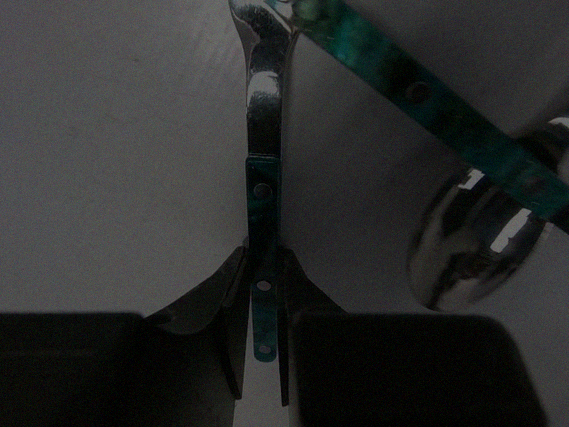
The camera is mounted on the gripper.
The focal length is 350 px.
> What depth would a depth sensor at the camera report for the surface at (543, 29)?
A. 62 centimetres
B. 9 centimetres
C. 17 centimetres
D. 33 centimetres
B
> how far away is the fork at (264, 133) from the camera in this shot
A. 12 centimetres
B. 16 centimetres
A
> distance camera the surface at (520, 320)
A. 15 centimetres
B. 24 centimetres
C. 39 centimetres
A
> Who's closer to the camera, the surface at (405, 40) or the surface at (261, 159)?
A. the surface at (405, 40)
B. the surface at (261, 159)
A
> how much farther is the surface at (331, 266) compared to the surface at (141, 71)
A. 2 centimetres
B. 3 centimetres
B
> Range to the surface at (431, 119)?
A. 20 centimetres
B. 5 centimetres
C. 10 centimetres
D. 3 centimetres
C
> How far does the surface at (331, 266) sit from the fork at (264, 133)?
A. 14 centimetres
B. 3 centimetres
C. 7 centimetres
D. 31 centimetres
C
